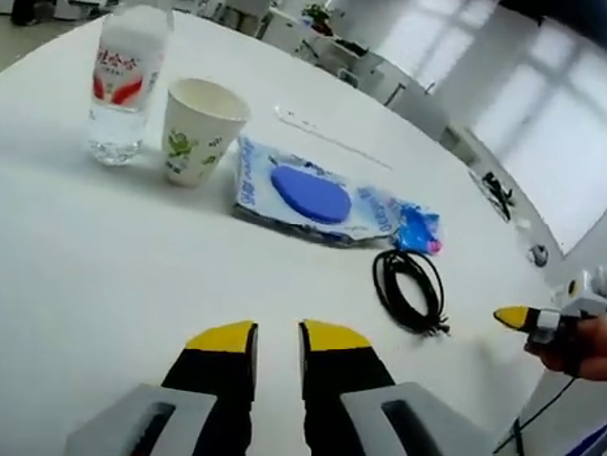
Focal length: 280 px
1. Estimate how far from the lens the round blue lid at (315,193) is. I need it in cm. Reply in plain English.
The round blue lid at (315,193) sits 32 cm from the camera.
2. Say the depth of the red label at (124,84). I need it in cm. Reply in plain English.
The camera is separated from the red label at (124,84) by 15 cm.
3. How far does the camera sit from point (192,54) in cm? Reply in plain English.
Point (192,54) has a depth from the camera of 44 cm.
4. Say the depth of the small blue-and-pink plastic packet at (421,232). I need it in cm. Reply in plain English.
From the viewpoint of this photo, the small blue-and-pink plastic packet at (421,232) is 42 cm away.
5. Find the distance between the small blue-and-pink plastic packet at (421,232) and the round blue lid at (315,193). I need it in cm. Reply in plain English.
distance from the small blue-and-pink plastic packet at (421,232) to the round blue lid at (315,193) is roughly 21 cm
